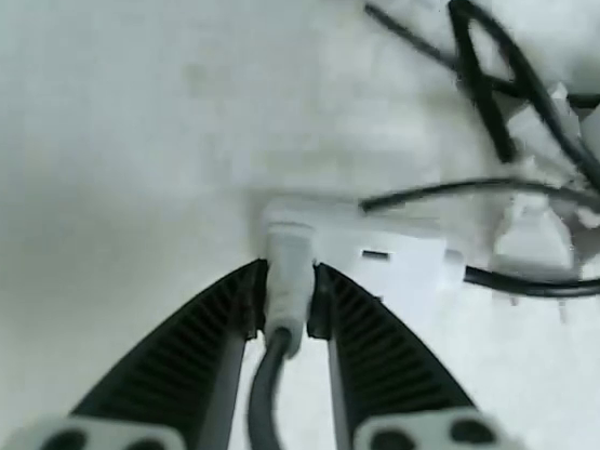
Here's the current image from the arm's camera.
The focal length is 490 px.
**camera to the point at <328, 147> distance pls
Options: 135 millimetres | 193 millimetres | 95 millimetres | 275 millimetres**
135 millimetres

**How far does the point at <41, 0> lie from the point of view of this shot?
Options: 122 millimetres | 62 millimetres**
122 millimetres

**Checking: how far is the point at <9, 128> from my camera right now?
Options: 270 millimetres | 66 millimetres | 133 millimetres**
133 millimetres

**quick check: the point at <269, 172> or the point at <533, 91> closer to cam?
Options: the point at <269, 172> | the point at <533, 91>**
the point at <533, 91>

